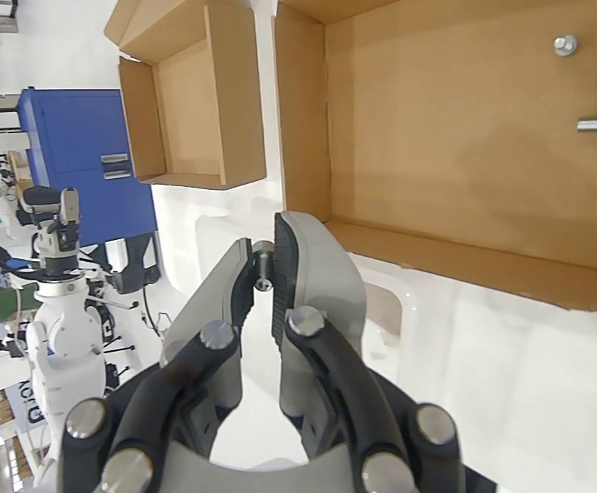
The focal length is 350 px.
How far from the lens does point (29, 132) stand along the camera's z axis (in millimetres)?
1387

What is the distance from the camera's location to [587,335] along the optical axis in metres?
0.27

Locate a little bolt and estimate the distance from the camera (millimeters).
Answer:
[262, 267], 123 millimeters

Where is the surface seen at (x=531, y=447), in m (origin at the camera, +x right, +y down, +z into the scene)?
(0.200, 0.171, 0.318)

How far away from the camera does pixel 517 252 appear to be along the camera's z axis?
28.5 cm

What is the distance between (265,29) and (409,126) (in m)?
0.23

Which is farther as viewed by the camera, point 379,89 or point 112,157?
point 112,157

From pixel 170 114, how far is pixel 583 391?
0.65 m

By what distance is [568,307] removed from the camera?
0.22 metres

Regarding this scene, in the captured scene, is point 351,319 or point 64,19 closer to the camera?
point 351,319

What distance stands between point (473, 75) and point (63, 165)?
1473mm

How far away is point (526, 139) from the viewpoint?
26.5 centimetres

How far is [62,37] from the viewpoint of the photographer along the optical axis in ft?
10.42

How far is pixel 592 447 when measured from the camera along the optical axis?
28.5 cm

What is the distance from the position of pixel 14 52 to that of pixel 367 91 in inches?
263.37

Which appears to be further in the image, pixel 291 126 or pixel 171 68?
pixel 171 68

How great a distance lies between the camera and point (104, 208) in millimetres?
1395

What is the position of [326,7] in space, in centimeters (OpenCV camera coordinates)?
(2.9, -21.6, 31.5)
